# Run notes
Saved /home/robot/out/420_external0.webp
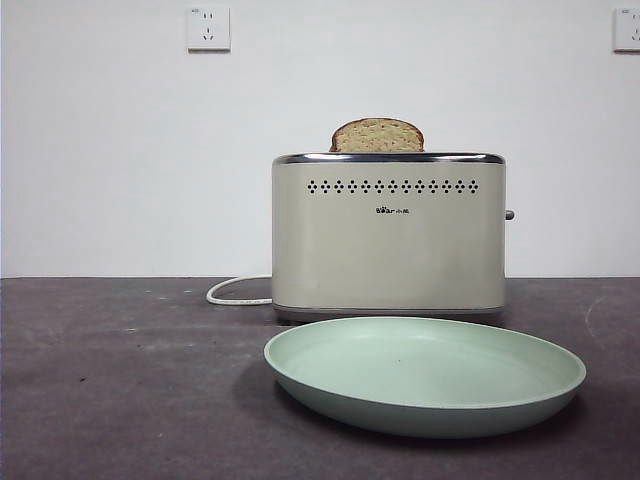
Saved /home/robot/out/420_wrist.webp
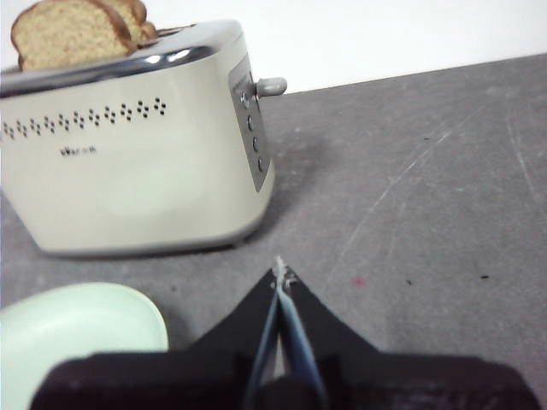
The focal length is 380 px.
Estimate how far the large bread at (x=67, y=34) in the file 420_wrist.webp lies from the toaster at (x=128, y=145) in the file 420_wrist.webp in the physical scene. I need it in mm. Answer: Best guess: 111 mm.
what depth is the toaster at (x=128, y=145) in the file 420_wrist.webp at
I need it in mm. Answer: Looks like 300 mm.
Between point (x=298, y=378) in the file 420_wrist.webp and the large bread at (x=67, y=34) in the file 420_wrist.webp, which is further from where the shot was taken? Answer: The large bread at (x=67, y=34) in the file 420_wrist.webp is the farther one.
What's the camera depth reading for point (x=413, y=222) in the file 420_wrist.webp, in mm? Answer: Point (x=413, y=222) in the file 420_wrist.webp sits about 348 mm away.
